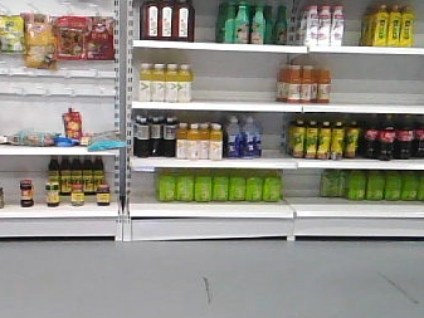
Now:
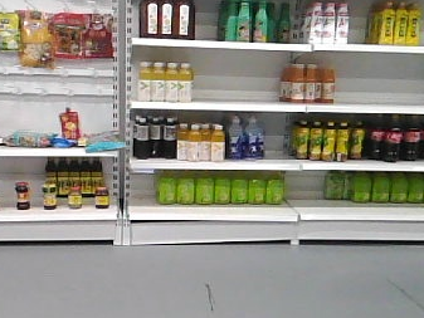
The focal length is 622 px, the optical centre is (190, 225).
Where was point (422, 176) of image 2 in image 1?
[415, 174]
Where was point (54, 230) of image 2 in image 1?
[57, 227]
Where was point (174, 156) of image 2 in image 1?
[173, 155]
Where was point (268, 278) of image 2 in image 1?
[264, 272]
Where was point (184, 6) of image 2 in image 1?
[183, 9]
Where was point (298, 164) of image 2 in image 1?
[295, 162]
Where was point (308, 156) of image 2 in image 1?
[304, 155]
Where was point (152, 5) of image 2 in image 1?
[153, 8]
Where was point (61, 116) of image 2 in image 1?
[63, 116]
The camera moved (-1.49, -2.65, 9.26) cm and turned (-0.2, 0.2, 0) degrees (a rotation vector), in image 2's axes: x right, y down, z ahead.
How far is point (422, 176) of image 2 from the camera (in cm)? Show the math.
Same point in image 1: (415, 174)
Lens distortion: small
Corrected for the turn = (415, 174) rotated by (0.2, -0.2, 0) degrees = (413, 172)
Parallax in x = 413 - 422 = -9 px, too small to triangulate
Depth by eye: about 341.6 cm
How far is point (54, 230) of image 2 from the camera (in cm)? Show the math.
Same point in image 1: (57, 227)
Lens distortion: small
Corrected for the turn = (57, 227) rotated by (0.2, -0.2, 0) degrees = (55, 225)
Parallax in y = 225 - 230 = -5 px, too small to triangulate
Depth by eye: about 304.8 cm
